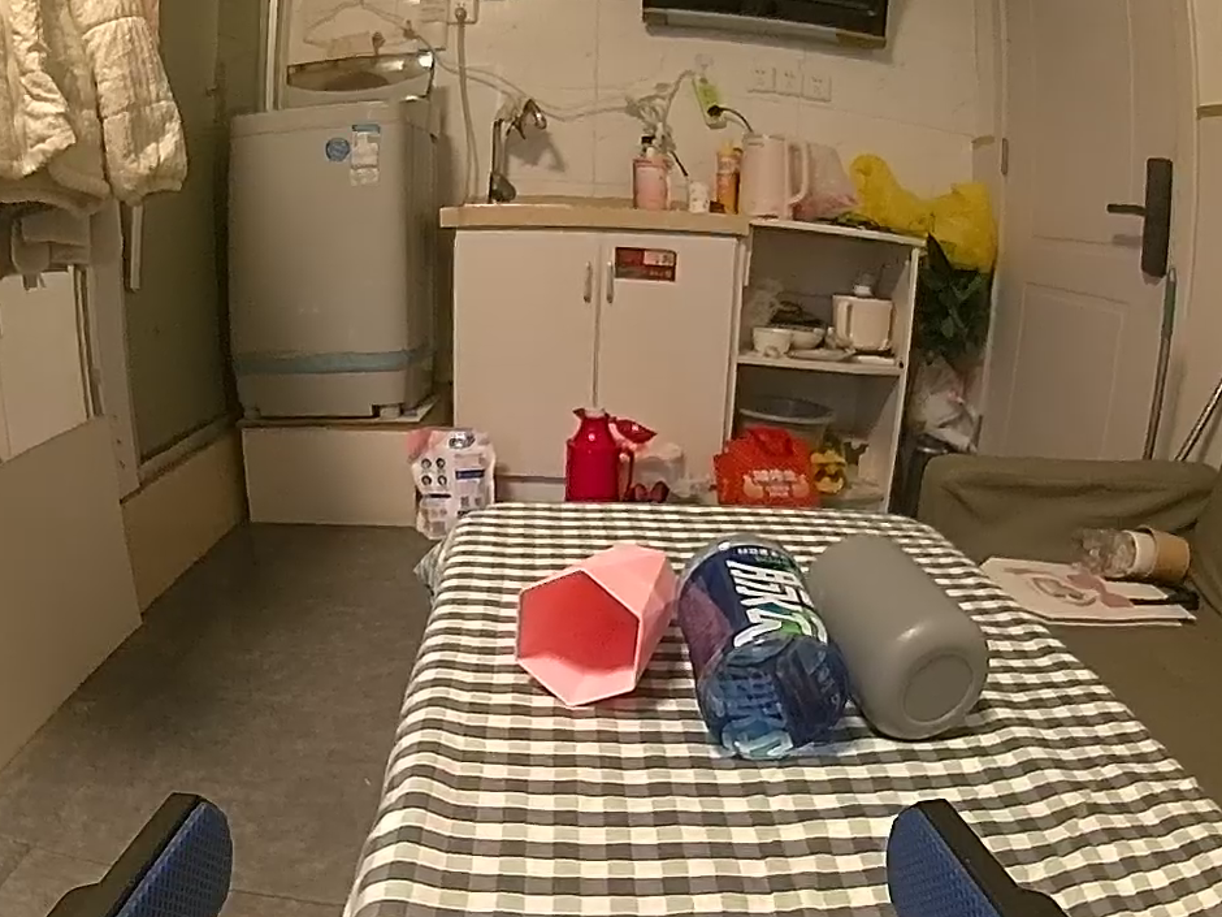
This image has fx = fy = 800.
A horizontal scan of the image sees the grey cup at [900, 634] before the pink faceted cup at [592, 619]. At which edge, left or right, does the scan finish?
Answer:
left
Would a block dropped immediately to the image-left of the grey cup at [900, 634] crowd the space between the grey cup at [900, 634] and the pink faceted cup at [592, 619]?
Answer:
yes
